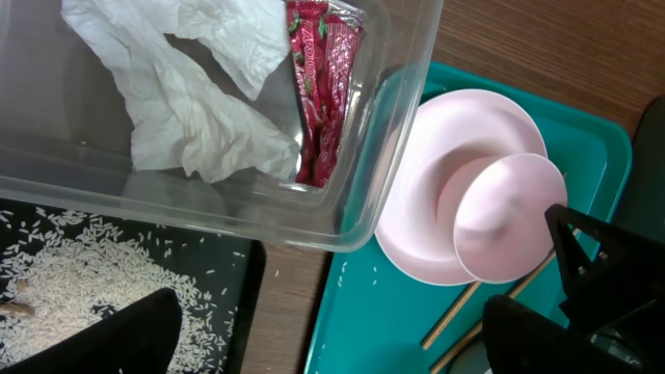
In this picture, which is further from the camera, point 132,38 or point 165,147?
point 165,147

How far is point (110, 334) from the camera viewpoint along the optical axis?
0.219 feet

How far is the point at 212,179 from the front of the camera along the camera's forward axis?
0.25 meters

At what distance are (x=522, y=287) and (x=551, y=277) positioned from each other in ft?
0.14

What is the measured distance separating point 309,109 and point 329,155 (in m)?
0.04

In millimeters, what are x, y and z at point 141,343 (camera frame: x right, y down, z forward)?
(-44, 36, 77)

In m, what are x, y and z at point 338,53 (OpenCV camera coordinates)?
(0.004, -0.098, 0.247)

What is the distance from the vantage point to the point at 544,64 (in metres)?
0.33

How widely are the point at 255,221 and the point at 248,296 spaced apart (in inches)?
5.17

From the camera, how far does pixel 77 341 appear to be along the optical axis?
0.06 metres

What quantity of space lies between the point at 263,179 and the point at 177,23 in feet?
0.41

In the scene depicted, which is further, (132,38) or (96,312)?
(96,312)

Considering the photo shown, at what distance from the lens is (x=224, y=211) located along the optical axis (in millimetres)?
228

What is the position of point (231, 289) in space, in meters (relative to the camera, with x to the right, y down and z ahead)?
(-0.091, 0.091, 0.301)

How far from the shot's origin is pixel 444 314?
0.36 m

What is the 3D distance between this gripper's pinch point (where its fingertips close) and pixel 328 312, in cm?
24.9

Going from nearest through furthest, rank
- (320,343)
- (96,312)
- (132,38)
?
(132,38) → (96,312) → (320,343)

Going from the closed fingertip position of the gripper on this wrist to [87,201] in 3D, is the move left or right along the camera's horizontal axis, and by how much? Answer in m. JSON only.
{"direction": "left", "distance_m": 0.123}

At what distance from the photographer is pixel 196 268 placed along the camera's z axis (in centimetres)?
29.0

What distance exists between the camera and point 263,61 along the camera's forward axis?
24.9 cm

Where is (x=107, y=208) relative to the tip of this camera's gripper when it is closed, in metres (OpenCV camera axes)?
(-0.114, -0.023, 0.075)

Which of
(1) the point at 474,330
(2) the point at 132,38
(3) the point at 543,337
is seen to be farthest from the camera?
(1) the point at 474,330

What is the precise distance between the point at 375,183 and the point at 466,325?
253mm

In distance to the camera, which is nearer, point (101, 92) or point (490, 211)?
point (101, 92)

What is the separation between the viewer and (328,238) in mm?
210

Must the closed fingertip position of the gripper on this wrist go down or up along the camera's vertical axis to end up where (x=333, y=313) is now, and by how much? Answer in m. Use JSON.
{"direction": "down", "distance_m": 0.089}

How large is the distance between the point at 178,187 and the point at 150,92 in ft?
0.23
